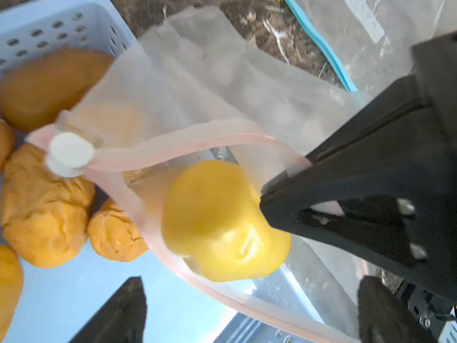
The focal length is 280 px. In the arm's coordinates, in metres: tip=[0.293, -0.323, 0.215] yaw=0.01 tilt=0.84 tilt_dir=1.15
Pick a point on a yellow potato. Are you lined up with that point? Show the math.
Yellow potato: pixel (222, 225)
Where the gripper would land, going straight down: (207, 266)
Offset right in the picture ≈ 0.004 m
Offset up in the picture ≈ 0.019 m
Picture right, in the arm's axes = (cos(yaw), sin(yaw)) = (cos(0.01), sin(0.01)) = (1.000, 0.010)
Picture up, in the arm's axes = (-sin(yaw), cos(yaw)) = (-0.010, 1.000)
Move = offset right × picture right + offset up × picture up = 0.004 × (1.000, 0.010) + 0.019 × (-0.010, 1.000) = (0.004, 0.019) m
Target = tip + move = (0.293, -0.323) + (0.004, 0.019) = (0.297, -0.304) m
Distance to move = √(0.004² + 0.019²) = 0.019 m
Lined up (within 0.02 m)? 0.019 < 0.02, so yes
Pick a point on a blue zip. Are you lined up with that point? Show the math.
Blue zip: pixel (310, 19)
Where the gripper would land, going straight down: (207, 266)
Offset right in the picture ≈ 0.180 m
Offset up in the picture ≈ 0.276 m
Picture right, in the arm's axes = (cos(yaw), sin(yaw)) = (cos(0.01), sin(0.01)) = (1.000, 0.010)
Picture up, in the arm's axes = (-sin(yaw), cos(yaw)) = (-0.010, 1.000)
Move = offset right × picture right + offset up × picture up = 0.180 × (1.000, 0.010) + 0.276 × (-0.010, 1.000) = (0.177, 0.278) m
Target = tip + move = (0.293, -0.323) + (0.177, 0.278) = (0.470, -0.045) m
Distance to move = √(0.177² + 0.278²) = 0.330 m
Lined up (within 0.02 m)? 0.330 ≥ 0.02, so no
